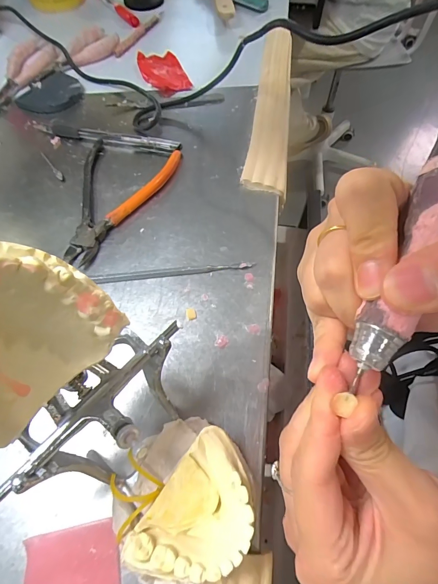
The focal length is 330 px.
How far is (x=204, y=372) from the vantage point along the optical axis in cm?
23.2

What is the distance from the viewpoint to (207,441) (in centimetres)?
18.3

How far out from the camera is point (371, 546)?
13.1 cm

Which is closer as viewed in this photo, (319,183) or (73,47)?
(73,47)

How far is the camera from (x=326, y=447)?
0.415 ft

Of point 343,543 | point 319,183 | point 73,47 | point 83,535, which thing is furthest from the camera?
point 319,183

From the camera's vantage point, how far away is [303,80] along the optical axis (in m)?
0.95

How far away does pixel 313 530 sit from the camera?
0.422 ft

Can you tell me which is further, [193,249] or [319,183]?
[319,183]

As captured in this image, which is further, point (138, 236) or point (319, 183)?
point (319, 183)

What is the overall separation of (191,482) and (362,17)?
1139mm

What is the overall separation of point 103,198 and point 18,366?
0.23 metres

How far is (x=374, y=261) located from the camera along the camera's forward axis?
0.12 meters

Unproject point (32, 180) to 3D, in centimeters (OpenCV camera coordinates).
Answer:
(-17.9, -10.7, 31.9)

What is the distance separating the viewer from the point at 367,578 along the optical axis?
0.13 m

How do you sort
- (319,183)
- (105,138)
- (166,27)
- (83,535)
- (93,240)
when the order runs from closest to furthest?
1. (83,535)
2. (93,240)
3. (105,138)
4. (166,27)
5. (319,183)

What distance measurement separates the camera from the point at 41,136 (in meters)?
0.35

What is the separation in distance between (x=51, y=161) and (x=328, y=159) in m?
1.27

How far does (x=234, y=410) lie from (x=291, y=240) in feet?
0.97

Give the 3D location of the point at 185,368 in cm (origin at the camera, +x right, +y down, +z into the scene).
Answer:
(-2.4, 5.3, 23.3)

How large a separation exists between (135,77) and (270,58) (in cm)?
16.8

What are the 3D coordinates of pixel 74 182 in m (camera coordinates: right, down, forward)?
(-0.139, -0.105, 0.319)

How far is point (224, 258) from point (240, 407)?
119 mm
